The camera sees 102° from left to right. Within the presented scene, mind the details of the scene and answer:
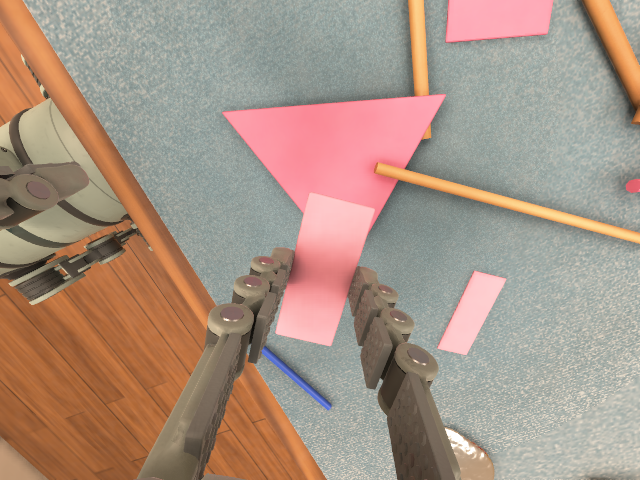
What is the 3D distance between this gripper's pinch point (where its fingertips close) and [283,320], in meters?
0.045

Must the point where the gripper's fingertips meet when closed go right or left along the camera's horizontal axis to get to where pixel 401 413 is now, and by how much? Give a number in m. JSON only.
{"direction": "right", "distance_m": 0.024}

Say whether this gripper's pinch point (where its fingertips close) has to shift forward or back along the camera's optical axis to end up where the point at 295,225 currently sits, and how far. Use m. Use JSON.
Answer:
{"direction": "forward", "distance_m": 0.210}

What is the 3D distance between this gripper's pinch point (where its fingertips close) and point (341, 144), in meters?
0.218

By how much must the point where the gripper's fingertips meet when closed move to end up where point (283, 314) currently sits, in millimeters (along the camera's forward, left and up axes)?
(25, 25, -22)

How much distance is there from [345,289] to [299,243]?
42 millimetres

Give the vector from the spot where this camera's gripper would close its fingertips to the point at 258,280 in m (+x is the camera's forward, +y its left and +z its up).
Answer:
(-0.034, 0.027, 0.010)

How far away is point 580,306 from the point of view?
1.274ft

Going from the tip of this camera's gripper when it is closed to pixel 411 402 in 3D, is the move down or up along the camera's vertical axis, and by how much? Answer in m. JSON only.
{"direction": "down", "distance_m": 0.021}

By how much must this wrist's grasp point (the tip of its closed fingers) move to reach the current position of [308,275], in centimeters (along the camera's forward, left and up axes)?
(1.6, 0.8, 0.5)

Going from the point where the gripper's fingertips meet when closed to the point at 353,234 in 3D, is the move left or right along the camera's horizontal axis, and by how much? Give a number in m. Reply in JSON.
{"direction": "right", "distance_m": 0.019}

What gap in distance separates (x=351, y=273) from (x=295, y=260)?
0.118 ft

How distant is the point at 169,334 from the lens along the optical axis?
130.0 cm

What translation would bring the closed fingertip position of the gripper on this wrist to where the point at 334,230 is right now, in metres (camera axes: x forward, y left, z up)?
(0.007, -0.008, 0.033)

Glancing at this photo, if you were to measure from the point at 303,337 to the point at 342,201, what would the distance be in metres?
0.096

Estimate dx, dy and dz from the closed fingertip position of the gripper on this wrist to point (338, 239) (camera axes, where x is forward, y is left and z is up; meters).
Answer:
(0.009, -0.010, 0.028)

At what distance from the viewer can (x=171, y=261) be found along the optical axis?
393mm

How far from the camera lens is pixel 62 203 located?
511 mm

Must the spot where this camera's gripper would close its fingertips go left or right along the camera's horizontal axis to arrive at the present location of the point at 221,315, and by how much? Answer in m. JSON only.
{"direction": "left", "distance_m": 0.033}

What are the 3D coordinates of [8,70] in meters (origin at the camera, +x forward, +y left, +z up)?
(0.955, 1.145, 0.623)
